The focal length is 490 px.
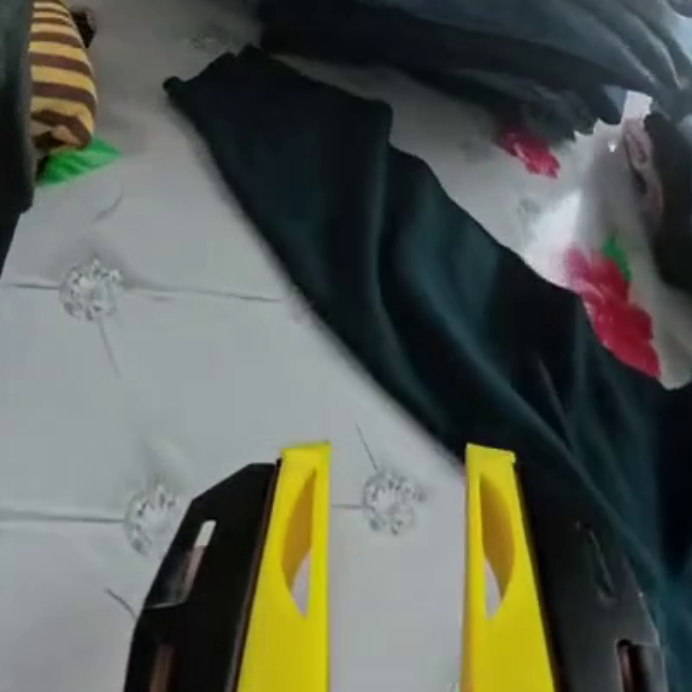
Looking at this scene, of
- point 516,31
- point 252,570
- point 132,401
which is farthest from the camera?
point 516,31

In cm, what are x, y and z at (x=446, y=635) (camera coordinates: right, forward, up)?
(5.2, 22.4, -15.3)

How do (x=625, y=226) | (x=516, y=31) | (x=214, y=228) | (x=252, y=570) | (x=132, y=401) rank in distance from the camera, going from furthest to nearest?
(x=625, y=226) > (x=516, y=31) > (x=214, y=228) > (x=132, y=401) > (x=252, y=570)

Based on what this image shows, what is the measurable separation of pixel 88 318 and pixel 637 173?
1.902 feet

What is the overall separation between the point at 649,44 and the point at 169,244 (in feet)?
1.44

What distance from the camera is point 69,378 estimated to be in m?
0.22

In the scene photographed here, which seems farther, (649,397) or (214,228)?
(649,397)

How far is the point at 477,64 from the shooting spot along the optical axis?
1.233ft

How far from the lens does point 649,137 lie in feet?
1.60

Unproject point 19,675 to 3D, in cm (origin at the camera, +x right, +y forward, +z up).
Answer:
(-15.1, 15.4, -13.2)

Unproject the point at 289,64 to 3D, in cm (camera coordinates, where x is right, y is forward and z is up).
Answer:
(-4.9, 36.4, 22.6)

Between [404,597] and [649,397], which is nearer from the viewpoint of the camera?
[404,597]

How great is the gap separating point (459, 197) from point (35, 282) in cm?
28.9

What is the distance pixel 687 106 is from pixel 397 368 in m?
0.45

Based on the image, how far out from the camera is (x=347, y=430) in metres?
0.26

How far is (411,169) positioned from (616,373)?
0.712ft

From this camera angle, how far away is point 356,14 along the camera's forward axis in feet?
1.10

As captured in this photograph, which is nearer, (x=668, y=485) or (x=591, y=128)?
(x=668, y=485)

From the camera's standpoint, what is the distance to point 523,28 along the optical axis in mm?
333

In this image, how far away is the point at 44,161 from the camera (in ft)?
0.83

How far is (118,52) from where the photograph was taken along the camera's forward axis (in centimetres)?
31.1

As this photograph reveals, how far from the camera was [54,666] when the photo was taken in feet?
0.53
